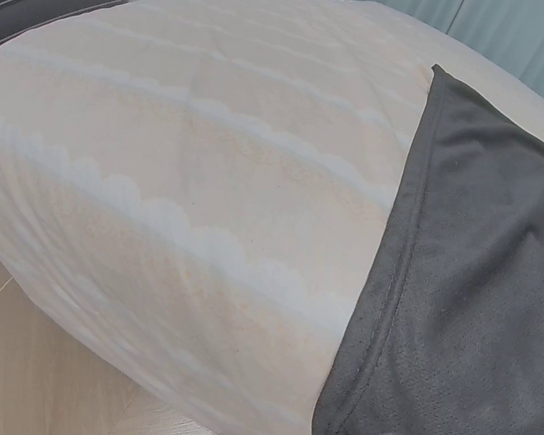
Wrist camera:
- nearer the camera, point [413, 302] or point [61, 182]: Point [413, 302]
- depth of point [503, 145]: 9 inches
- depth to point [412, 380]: 4 inches
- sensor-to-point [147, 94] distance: 7 inches
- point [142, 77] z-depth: 8 inches
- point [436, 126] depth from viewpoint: 9 inches
